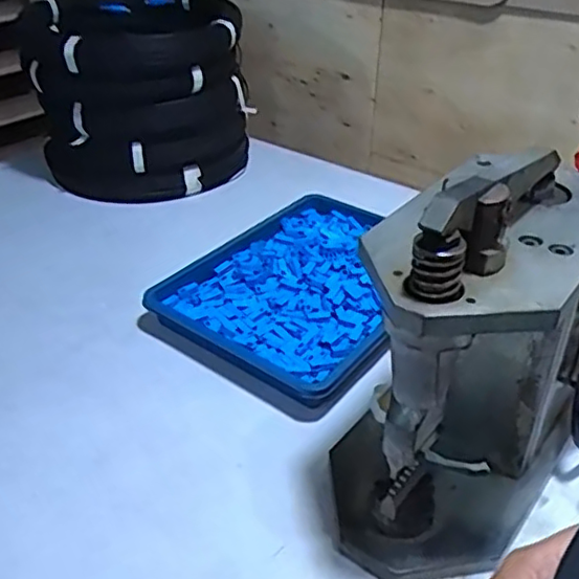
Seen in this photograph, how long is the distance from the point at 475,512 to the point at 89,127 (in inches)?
26.26

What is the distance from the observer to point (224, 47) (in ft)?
2.79

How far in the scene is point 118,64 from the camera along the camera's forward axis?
2.612ft

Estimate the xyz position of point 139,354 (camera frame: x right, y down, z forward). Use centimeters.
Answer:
(-15.5, 6.7, 68.1)

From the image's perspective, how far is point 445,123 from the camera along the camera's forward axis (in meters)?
1.05

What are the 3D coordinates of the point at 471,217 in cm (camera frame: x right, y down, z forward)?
(10.6, -4.2, 38.9)

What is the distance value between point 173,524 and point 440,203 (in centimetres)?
32.8

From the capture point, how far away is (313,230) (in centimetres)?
81.7

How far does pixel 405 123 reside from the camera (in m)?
1.07

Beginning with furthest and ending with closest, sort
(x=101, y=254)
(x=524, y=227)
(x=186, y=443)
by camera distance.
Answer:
(x=101, y=254), (x=186, y=443), (x=524, y=227)

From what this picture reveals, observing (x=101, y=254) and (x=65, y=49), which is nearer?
(x=65, y=49)

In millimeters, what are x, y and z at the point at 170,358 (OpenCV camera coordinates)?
(-122, 71, 675)

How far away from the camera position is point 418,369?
40.4cm

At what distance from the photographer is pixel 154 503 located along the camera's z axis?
535 mm

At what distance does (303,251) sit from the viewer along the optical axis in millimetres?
784

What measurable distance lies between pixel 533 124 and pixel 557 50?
0.10m

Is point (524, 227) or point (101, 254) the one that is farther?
point (101, 254)

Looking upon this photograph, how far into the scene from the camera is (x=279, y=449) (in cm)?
57.5

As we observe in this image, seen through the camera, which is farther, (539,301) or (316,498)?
(316,498)

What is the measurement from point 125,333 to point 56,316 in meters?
0.08

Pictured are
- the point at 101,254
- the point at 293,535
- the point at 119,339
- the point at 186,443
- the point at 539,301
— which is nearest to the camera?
the point at 539,301

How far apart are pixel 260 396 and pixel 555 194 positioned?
31.1 cm

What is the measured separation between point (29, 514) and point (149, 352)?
21.1 cm
